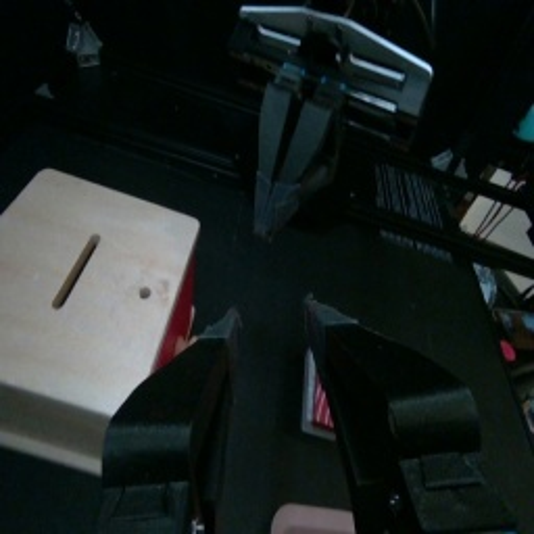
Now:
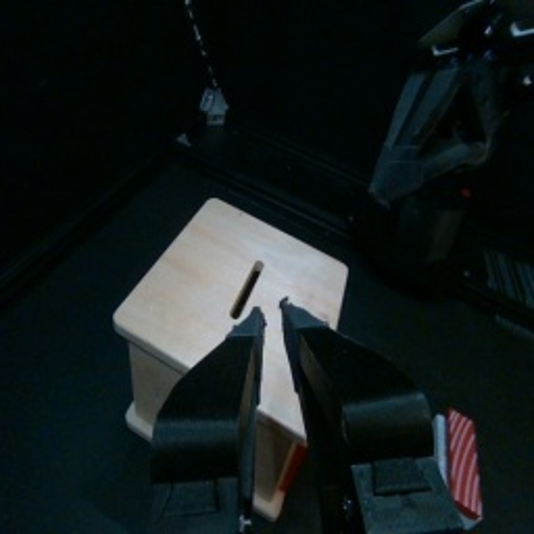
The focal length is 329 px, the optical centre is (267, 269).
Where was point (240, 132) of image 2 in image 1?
[120, 72]
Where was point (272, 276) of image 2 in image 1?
[108, 249]
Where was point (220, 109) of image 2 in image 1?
[91, 47]
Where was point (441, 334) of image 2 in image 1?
[326, 261]
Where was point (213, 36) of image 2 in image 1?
out of view
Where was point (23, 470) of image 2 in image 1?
out of view
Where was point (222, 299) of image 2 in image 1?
[44, 289]
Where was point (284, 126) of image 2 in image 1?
[168, 60]
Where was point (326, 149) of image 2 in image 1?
[216, 81]
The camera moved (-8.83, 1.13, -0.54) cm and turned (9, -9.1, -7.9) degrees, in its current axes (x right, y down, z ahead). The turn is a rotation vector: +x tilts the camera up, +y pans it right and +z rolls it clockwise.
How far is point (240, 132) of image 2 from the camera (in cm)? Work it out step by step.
In image 1: (120, 72)
Lens distortion: small, but non-square pixels can throw off triangulation
Depth by eye ≈ 72.0 cm
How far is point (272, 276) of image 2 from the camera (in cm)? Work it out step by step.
In image 1: (108, 249)
Lens distortion: small
With the camera's turn undone = (108, 249) rotated by (-9, 9.1, 7.9) degrees = (169, 283)
Parallax in x = 169 − 272 = -103 px
Pixels from centre = 169 − 267 = -98 px
Depth = (focal length × move right − pixels from centre × move ahead) ÷ parallax = (329 × (-8.83) − (-98) × (-0.54)) ÷ (-103) = (-2905.07 − 52.92) ÷ (-103) = -2957.99 ÷ (-103) = 28.7 cm
